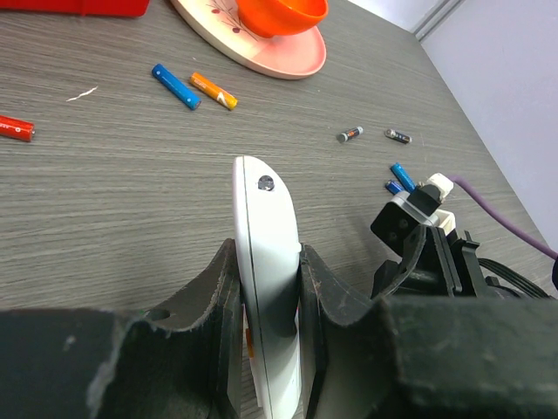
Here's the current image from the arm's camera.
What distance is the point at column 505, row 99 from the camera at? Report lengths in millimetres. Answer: Looks like 637 mm.
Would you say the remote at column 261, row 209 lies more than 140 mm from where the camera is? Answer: No
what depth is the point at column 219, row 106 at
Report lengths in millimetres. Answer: I'd estimate 292 mm.
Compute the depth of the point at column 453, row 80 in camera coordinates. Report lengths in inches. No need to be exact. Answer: Approximately 28 in.
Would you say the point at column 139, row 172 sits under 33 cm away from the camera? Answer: Yes
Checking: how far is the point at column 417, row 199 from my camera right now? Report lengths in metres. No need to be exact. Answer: 0.27 m, roughly.
